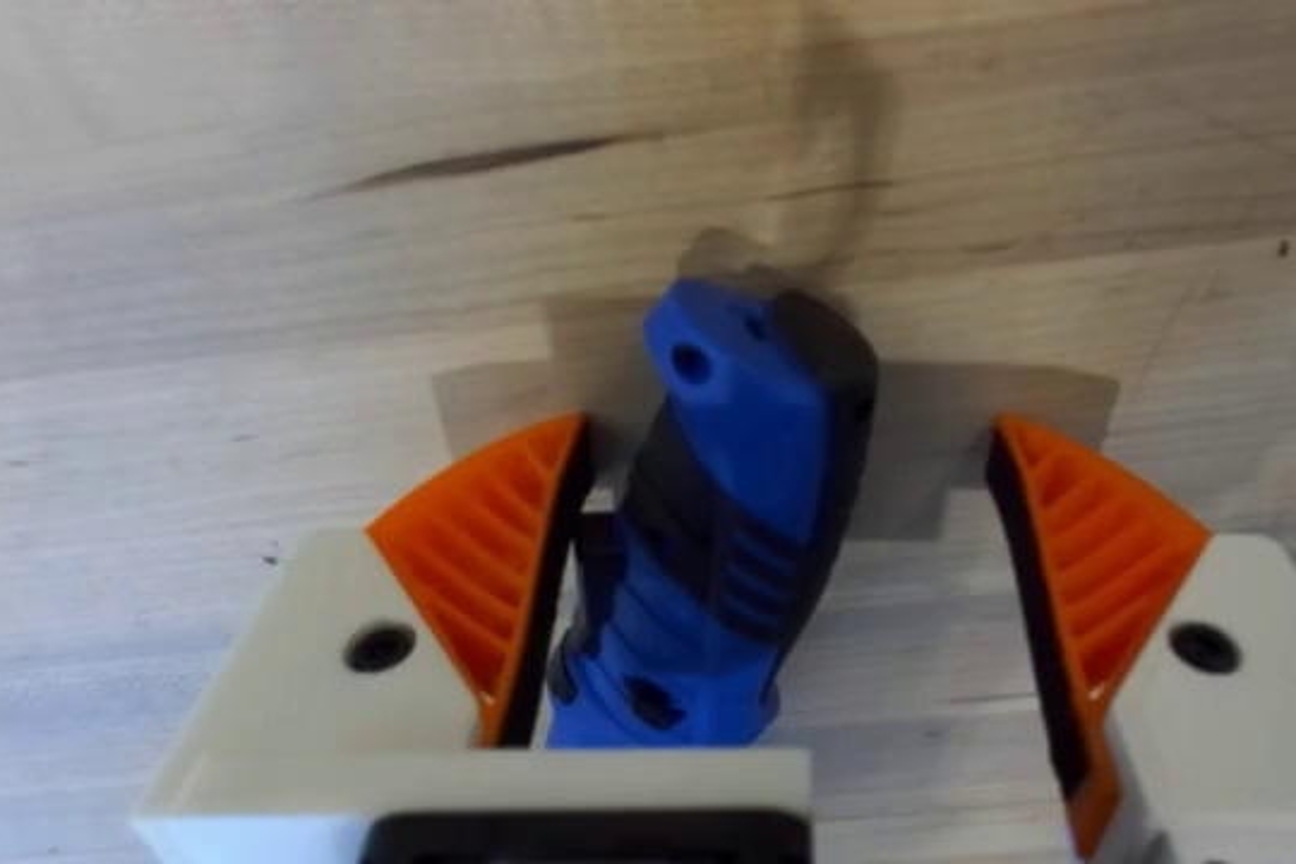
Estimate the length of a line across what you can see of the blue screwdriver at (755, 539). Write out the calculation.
Actual span ≈ 4.8 cm
Endpoints: (623, 504), (834, 560)
Span in the image = √((834 - 623)² + (560 - 504)²) = 218 px
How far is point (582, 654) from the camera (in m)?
0.21
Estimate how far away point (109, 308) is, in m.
0.18
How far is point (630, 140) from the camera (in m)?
0.16
